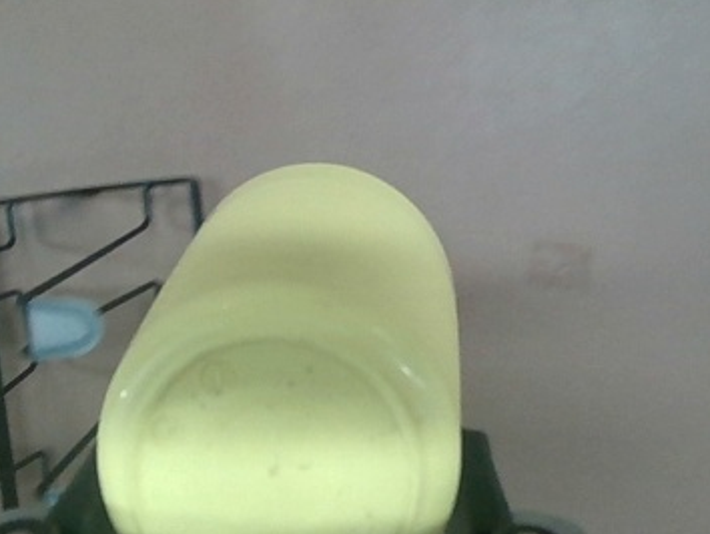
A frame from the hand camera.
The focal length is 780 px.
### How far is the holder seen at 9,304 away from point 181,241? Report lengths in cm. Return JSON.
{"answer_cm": 10.6}

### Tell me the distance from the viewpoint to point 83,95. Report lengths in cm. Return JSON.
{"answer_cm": 41.1}

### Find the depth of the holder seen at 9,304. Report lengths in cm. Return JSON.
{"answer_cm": 43.1}

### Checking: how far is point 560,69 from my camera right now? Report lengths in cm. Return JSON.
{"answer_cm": 37.8}

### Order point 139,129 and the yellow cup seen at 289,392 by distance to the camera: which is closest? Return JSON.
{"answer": "yellow cup seen at 289,392"}

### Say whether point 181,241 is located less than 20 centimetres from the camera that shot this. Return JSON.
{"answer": false}

